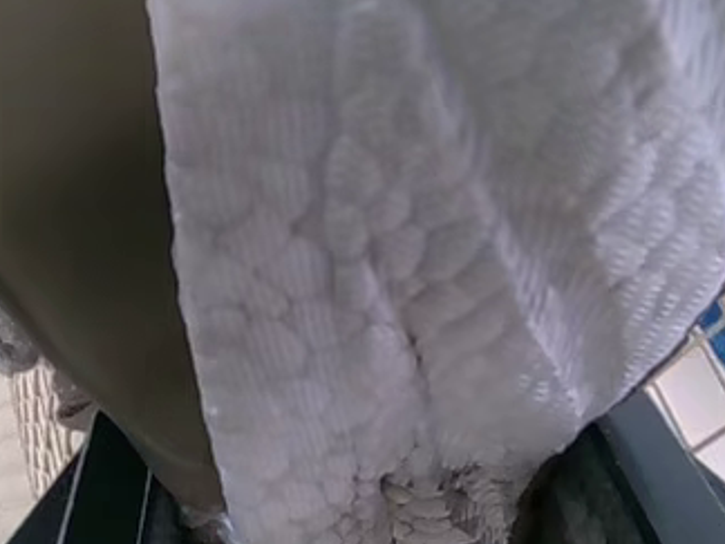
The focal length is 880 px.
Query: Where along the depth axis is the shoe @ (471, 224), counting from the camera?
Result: approximately 58 mm
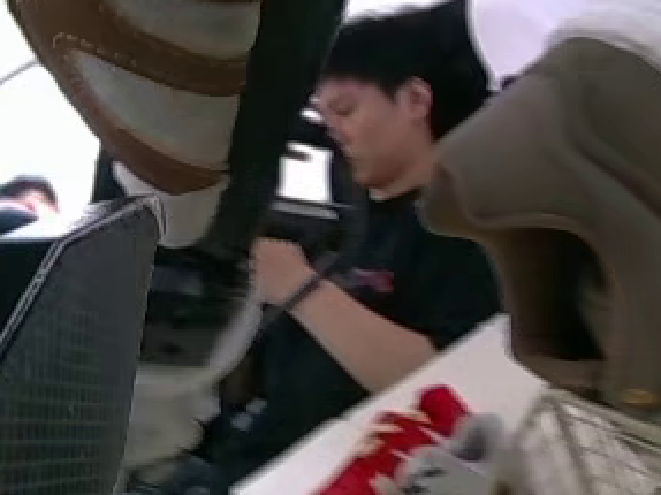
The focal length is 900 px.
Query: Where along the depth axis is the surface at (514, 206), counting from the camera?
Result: approximately 259 mm
